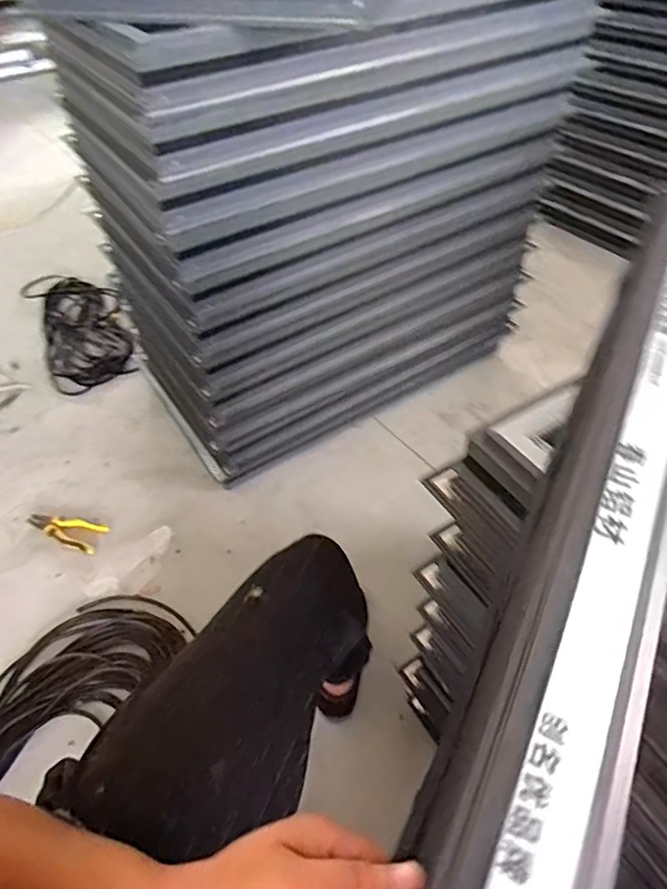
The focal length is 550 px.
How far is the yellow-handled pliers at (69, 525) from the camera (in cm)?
122.8
